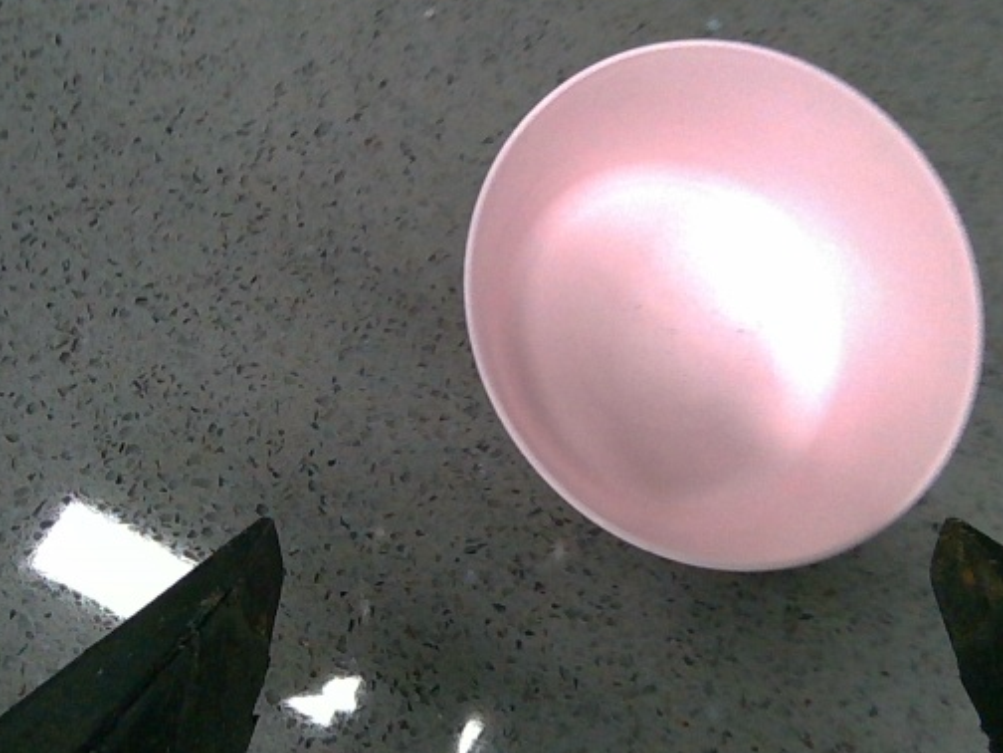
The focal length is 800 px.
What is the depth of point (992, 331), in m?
0.23
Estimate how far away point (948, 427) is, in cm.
17.6
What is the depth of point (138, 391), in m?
0.19
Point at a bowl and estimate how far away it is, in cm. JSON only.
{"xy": [723, 307], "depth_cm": 21.7}
